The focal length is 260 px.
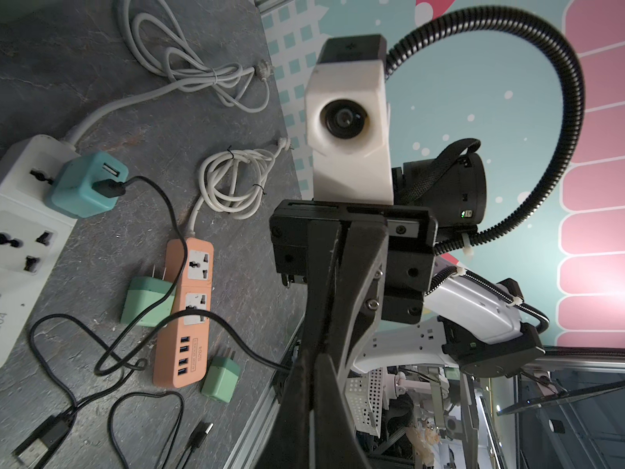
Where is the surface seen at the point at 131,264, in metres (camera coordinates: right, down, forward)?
(-0.197, 0.030, 0.284)

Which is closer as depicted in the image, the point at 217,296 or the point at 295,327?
the point at 217,296

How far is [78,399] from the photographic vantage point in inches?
9.08

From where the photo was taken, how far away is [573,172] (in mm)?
592

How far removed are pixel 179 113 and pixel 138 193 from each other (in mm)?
138

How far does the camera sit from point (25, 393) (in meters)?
0.200

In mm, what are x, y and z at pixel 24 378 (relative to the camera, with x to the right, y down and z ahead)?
(-219, 102, 200)

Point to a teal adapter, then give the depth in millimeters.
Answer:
(85, 185), 184 millimeters

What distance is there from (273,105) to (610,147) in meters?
0.753

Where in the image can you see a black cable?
(109, 189)

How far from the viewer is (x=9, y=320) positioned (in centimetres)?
17.4

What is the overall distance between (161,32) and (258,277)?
0.386 metres

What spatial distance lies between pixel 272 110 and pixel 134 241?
0.472 m

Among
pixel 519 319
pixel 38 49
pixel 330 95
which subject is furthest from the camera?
pixel 519 319

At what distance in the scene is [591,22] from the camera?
51.1cm

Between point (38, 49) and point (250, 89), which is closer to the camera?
point (38, 49)

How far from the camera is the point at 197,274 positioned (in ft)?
1.082

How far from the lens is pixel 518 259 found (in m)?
0.683

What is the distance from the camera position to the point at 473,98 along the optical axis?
1.994 ft
